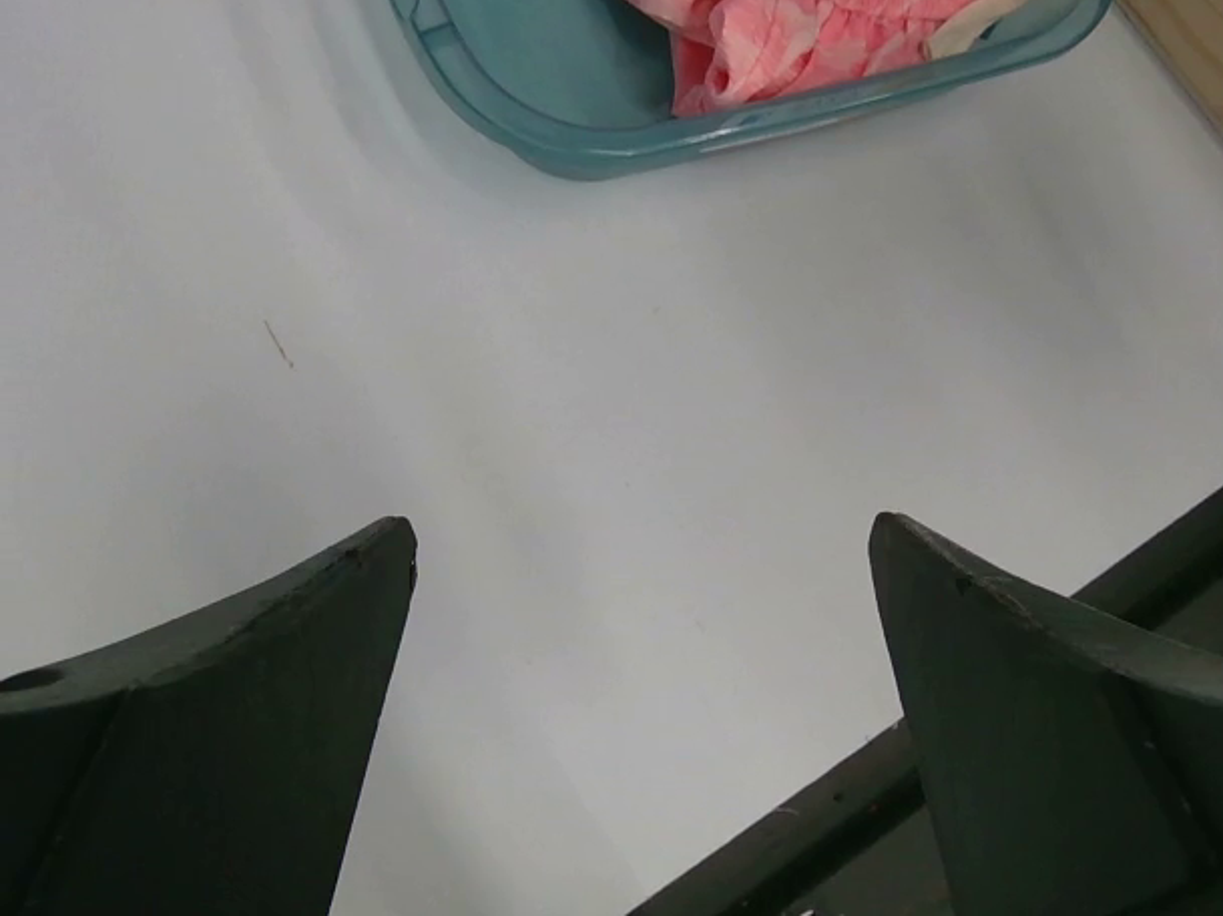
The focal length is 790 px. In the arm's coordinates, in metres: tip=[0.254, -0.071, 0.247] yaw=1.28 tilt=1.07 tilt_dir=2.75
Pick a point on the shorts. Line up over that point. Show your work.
Shorts: at (804, 21)
Where the gripper would land: (552, 562)
Gap right in the picture ~ 0.105 m
Gap up in the picture ~ 0.245 m
Picture right, in the arm's axes = (cos(yaw), sin(yaw)) = (cos(1.28), sin(1.28)) = (0.287, 0.958)
Picture up, in the arm's axes = (-sin(yaw), cos(yaw)) = (-0.958, 0.287)
Move = gap right * picture right + gap up * picture up = 0.105 * (0.287, 0.958) + 0.245 * (-0.958, 0.287) = (-0.205, 0.171) m
Goal = tip + move = (0.254, -0.071) + (-0.205, 0.171) = (0.049, 0.100) m
Distance to move = sqrt((-0.205)**2 + 0.171**2) = 0.267 m
Lined up already (within 0.02 m)? 0.267 >= 0.02, so no
